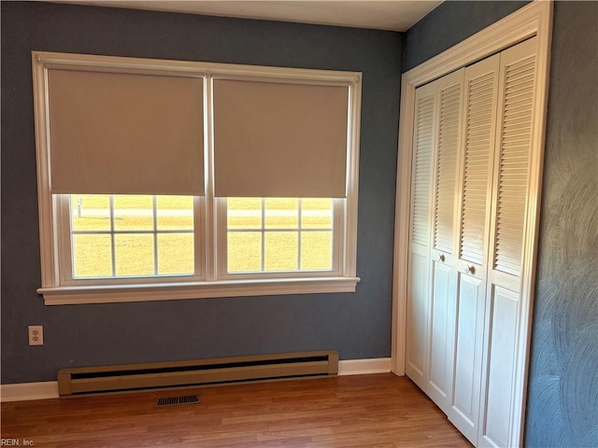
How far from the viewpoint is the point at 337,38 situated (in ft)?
8.24

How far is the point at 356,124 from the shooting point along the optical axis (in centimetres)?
257

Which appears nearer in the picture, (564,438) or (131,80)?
(564,438)

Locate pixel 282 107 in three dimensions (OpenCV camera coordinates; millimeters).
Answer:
(-109, -773, 2475)

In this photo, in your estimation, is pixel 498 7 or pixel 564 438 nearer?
pixel 564 438

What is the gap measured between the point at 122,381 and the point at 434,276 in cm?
212

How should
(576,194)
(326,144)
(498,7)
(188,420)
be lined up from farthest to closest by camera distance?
(326,144), (188,420), (498,7), (576,194)

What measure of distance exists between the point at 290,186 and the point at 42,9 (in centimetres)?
179

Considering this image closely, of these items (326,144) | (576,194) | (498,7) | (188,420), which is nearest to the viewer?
(576,194)

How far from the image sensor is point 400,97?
8.60 ft

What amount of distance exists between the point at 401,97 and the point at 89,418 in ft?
9.31

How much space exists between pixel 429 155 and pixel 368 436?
170cm

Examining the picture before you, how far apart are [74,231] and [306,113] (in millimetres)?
1701

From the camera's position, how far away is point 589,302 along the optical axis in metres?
1.34

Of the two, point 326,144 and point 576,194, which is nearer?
point 576,194

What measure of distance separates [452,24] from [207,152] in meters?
1.63

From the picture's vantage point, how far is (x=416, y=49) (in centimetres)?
246

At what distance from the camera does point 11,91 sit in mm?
2188

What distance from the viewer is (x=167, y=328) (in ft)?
8.12

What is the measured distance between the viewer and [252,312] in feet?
8.45

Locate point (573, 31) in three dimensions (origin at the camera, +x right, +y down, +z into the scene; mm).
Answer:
(1028, -723, 1395)

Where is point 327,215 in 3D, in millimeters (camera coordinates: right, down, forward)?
(205, -64, 2678)

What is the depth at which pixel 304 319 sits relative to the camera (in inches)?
104
